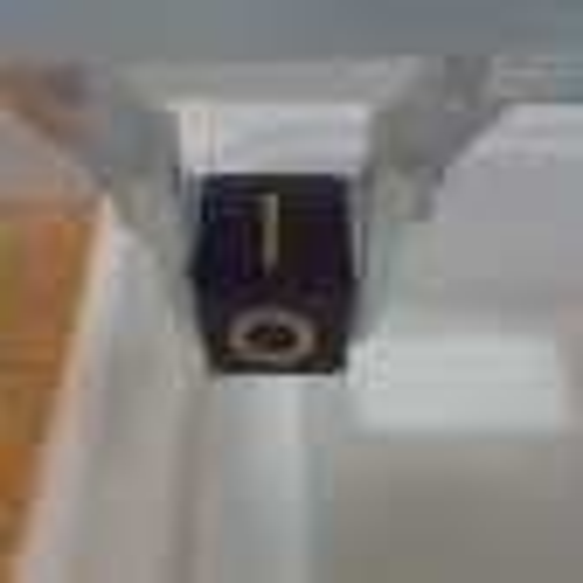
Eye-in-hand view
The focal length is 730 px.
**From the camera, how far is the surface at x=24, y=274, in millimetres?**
360 millimeters.

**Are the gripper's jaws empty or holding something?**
The jaws are holding something.

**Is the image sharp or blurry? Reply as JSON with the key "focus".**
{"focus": "blurry"}

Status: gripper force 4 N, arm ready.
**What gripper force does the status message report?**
The reported gripper force is 4 N.

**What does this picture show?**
A gripper is holding a dark cube with yellow markings above a white tray, with a brown speckled surface to the left.

